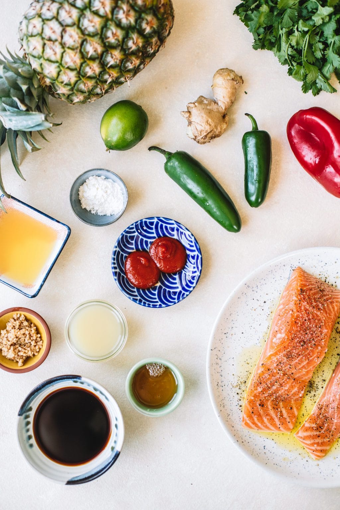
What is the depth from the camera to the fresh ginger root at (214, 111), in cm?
76.5
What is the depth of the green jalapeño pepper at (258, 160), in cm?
76.8
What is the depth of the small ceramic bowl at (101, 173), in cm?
77.1
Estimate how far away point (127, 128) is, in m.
0.748
